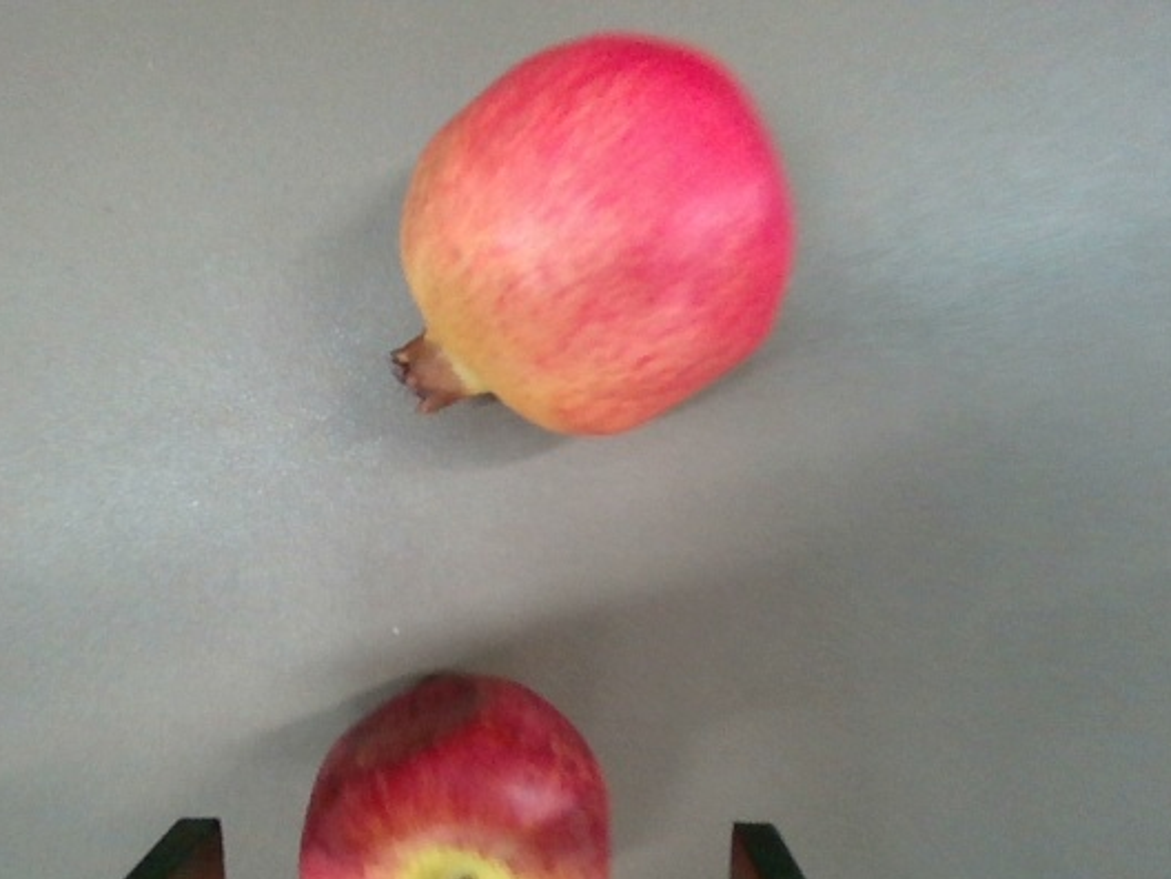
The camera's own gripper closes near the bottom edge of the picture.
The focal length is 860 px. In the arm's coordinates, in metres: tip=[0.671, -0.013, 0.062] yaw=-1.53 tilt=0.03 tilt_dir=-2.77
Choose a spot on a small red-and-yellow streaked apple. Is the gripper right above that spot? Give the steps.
Small red-and-yellow streaked apple: pixel (460, 853)
Spot straight below the gripper: (477, 857)
Error right in the picture ≈ -0.003 m
Error up in the picture ≈ 0.001 m
Picture right, in the arm's axes = (cos(yaw), sin(yaw)) = (cos(-1.53), sin(-1.53)) = (0.041, -0.999)
Picture up, in the arm's axes = (-sin(yaw), cos(yaw)) = (0.999, 0.041)
Move = error right × picture right + error up × picture up = -0.003 × (0.041, -0.999) + 0.001 × (0.999, 0.041) = (0.001, 0.003) m
Goal = tip + move = (0.671, -0.013) + (0.001, 0.003) = (0.672, -0.010) m
Length of the move = √(0.001² + 0.003²) = 0.003 m
Lined up (within 0.02 m)? 0.003 < 0.02, so yes
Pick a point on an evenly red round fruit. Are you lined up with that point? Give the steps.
Evenly red round fruit: pixel (595, 229)
Spot straight below the gripper: (477, 857)
Error right in the picture ≈ 0.024 m
Error up in the picture ≈ 0.115 m
Picture right, in the arm's axes = (cos(yaw), sin(yaw)) = (cos(-1.53), sin(-1.53)) = (0.041, -0.999)
Picture up, in the arm's axes = (-sin(yaw), cos(yaw)) = (0.999, 0.041)
Move = error right × picture right + error up × picture up = 0.024 × (0.041, -0.999) + 0.115 × (0.999, 0.041) = (0.116, -0.019) m
Goal = tip + move = (0.671, -0.013) + (0.116, -0.019) = (0.787, -0.032) m
Length of the move = √(0.116² + (-0.019)²) = 0.118 m
Lined up (within 0.02 m)? 0.118 ≥ 0.02, so no
